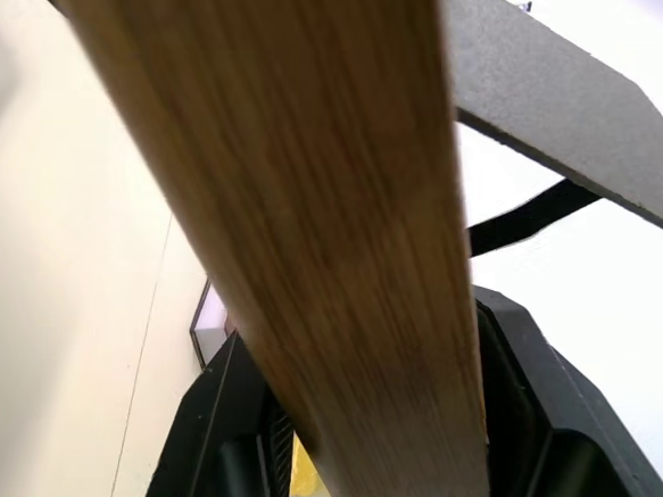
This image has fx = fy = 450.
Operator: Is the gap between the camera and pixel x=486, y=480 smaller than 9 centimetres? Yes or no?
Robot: yes
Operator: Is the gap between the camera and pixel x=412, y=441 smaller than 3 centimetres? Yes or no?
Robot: no
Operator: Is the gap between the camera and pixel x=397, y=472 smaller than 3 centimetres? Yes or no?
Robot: no
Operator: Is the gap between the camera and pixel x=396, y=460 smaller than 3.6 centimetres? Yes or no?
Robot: no
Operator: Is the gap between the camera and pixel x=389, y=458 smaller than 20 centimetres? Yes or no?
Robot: yes
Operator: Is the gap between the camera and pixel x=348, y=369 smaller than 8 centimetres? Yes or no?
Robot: yes
